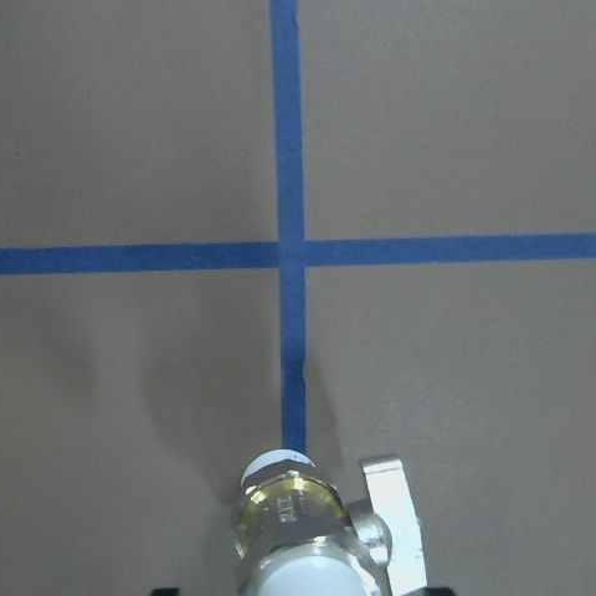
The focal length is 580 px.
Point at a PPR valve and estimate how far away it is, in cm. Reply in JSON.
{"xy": [306, 543], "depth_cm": 16.1}
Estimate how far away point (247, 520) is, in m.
0.195
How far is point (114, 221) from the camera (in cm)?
21.4
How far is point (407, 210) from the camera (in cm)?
22.0
